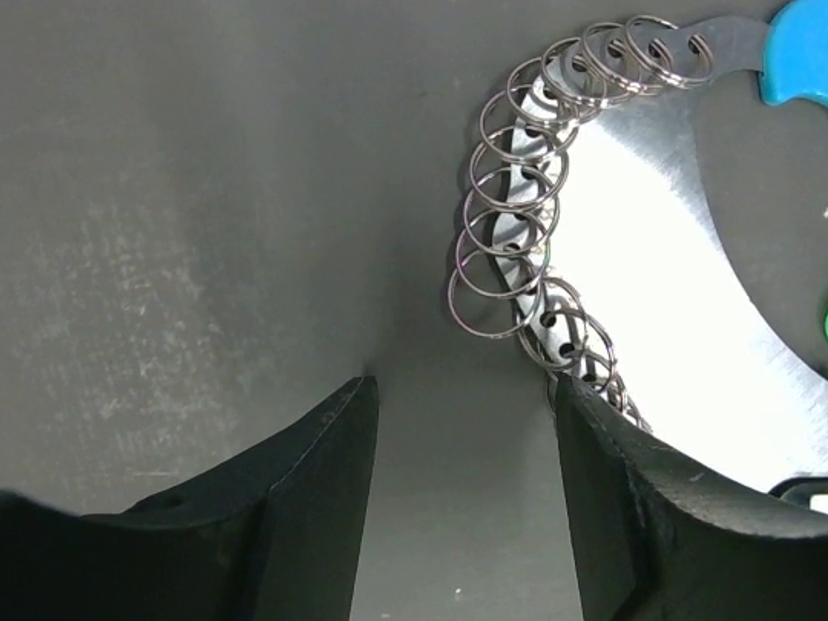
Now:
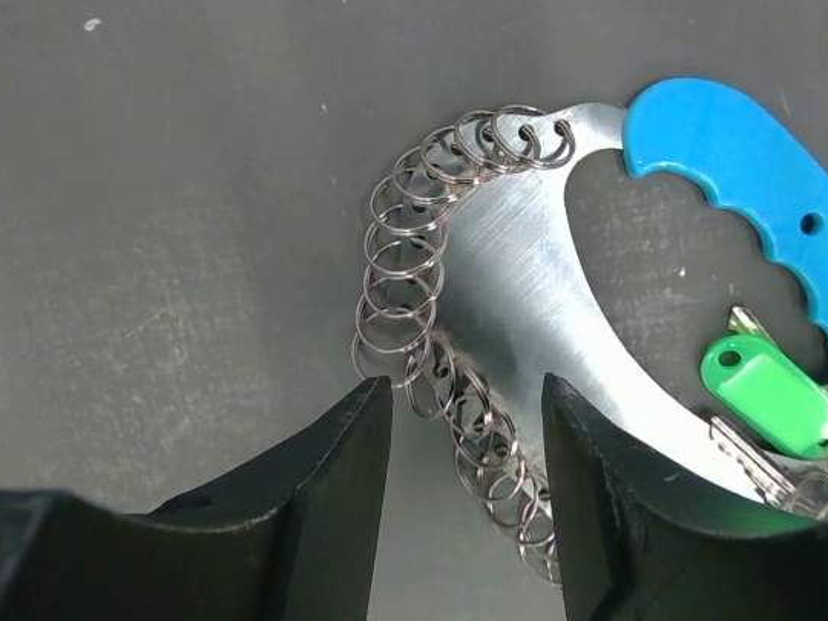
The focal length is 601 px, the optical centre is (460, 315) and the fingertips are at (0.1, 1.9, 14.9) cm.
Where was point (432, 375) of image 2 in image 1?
[538, 325]
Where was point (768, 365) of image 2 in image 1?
out of view
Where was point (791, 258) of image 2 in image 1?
out of view
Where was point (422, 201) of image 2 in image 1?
[537, 124]
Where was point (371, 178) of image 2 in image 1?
[479, 94]
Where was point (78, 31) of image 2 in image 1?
out of view
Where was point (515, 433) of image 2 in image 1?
[623, 391]
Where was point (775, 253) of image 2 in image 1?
out of view
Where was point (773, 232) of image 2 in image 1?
out of view
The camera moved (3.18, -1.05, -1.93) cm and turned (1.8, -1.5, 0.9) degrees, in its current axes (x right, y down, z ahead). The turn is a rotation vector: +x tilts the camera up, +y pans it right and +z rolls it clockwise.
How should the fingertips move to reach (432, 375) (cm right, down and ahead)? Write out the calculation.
Match in image 1: (538, 325)
Lens distortion: small
With the camera's turn undone = (538, 325) rotated by (-1.8, 1.5, -0.9) degrees = (554, 343)
Shift in x = 554 - 432 = 122 px
Pixels from centre = 554 - 460 = 94 px
Depth = (focal length * move right - pixels from centre * move ahead) / shift = (601 * 3.18 - 94 * (-1.93)) / 122 = (1911.18 - (-181.42)) / 122 = 2092.6 / 122 = 17.2 cm
Right of the camera = (x - centre x) * depth / focal length = (432 - 460) * 17.2 / 601 = -0.8 cm
Down from the camera = (y - centre y) * depth / focal length = (375 - 315) * 17.2 / 601 = 1.7 cm
From the fingertips = (right, down, depth) - fingertips = (-0.8, 1.7, 17.2) - (0.1, 1.9, 14.9) = (-0.9, -0.2, 2.3) cm
Between the fingers? no
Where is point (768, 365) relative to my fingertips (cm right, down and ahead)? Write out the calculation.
Match in image 1: out of view, so can't triangulate
Depth ~ 16.9 cm
Right of the camera = (x - centre x) * depth / focal length = (768 - 460) * 16.9 / 601 = 8.7 cm
Down from the camera = (y - centre y) * depth / focal length = (365 - 315) * 16.9 / 601 = 1.4 cm
From the fingertips = (right, down, depth) - fingertips = (8.7, 1.4, 16.9) - (0.1, 1.9, 14.9) = (8.6, -0.5, 2.0) cm
Between the fingers? no
